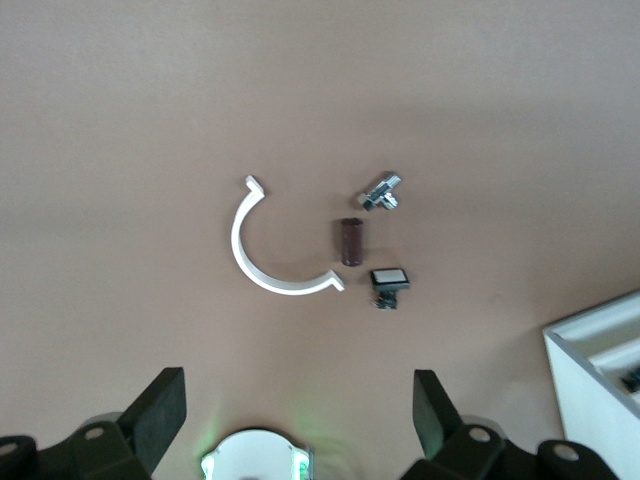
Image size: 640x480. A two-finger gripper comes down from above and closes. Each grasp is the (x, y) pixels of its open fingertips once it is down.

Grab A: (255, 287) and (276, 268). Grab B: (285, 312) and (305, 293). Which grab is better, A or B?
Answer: A

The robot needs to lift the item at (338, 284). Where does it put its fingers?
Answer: [[241, 276], [263, 260]]

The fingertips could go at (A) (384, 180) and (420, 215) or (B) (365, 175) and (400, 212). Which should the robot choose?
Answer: B

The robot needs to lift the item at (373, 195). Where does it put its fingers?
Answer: [[369, 177], [394, 211]]

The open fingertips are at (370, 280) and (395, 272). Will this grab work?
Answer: No

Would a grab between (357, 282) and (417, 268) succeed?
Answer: Yes

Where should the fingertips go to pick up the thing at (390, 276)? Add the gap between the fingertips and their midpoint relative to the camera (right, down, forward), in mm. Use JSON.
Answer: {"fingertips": [[360, 285], [414, 266]], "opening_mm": 83, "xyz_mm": [93, 46, 561]}

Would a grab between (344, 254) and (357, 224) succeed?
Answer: No

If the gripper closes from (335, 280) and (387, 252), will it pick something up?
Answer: No

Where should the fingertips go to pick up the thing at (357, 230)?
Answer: [[333, 240], [367, 239]]

